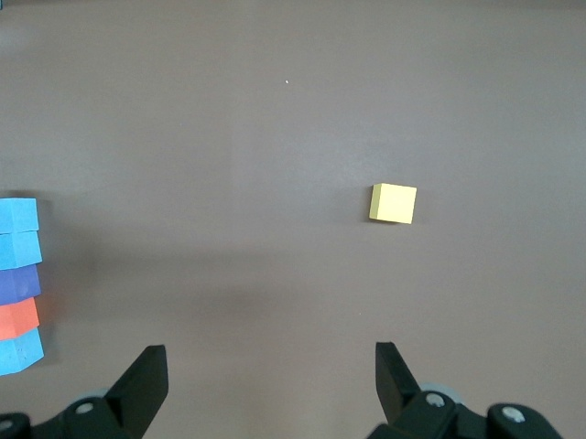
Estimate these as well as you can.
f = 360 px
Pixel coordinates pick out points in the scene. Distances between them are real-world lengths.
Q: Length of the straight line joining the spot at (324, 226) and the spot at (72, 368)? A rough figure will do.
A: 0.55m
Q: What distance separates the spot at (324, 226) from the camera? A rough figure will do.
A: 0.66m
Q: Checking: how far is the spot at (72, 368) from my camera right now? A rough figure will do.
A: 0.67m
Q: Distance, the spot at (355, 329) to the spot at (397, 48)? A rough figure will do.
A: 0.52m
Q: Camera-to-spot at (99, 86) range? A rough figure will do.
A: 0.63m
Q: From the viewpoint of this shot, is the spot at (112, 299) under 0.33m away? Write 1 for yes and 0 for no.
A: 0
Q: Tell me the distance from the viewpoint to the spot at (355, 329). A rough figure will do.
A: 0.67m
Q: What distance separates the spot at (127, 347) from the spot at (99, 86)? A rough figure will do.
A: 0.49m
